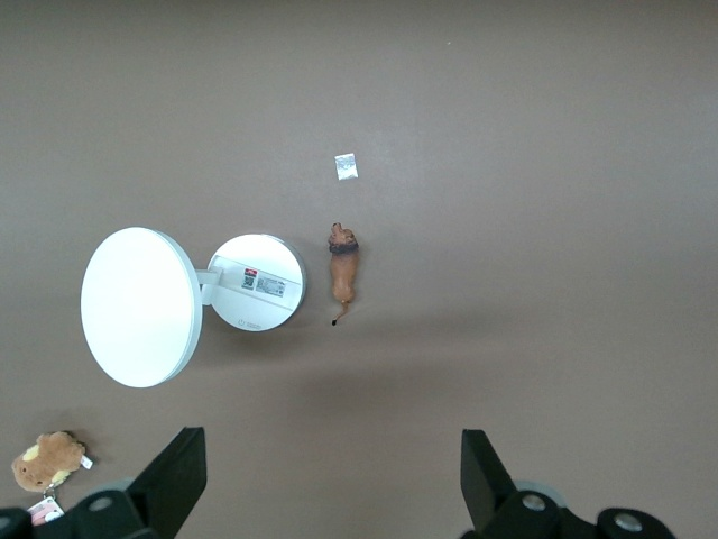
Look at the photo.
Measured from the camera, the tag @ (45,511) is 58 centimetres away.
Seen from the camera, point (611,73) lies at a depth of 52 centimetres.
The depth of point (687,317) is 55 centimetres.
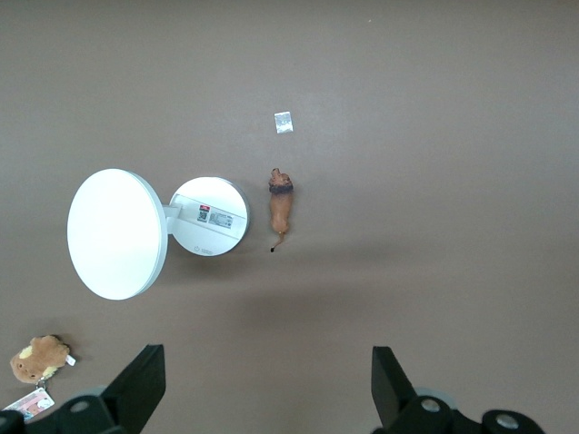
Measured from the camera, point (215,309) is 57 centimetres away.
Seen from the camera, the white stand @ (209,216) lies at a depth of 52 centimetres.
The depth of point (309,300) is 56 centimetres.
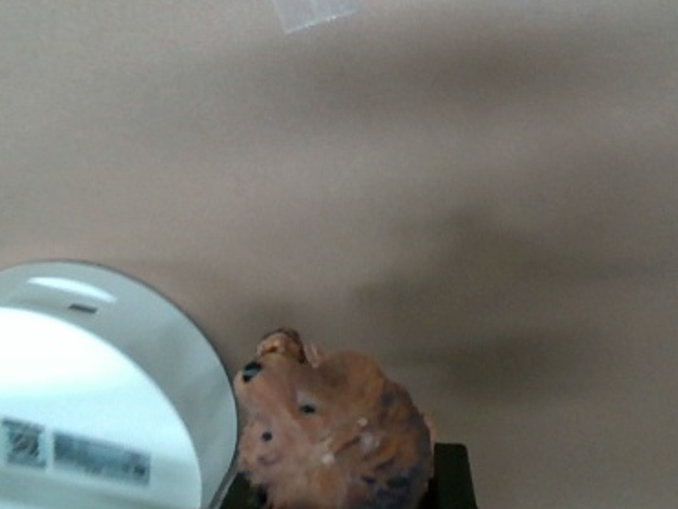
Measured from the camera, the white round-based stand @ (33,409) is 24 centimetres away.
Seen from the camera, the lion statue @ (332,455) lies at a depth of 13 centimetres.
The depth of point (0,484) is 26 centimetres.
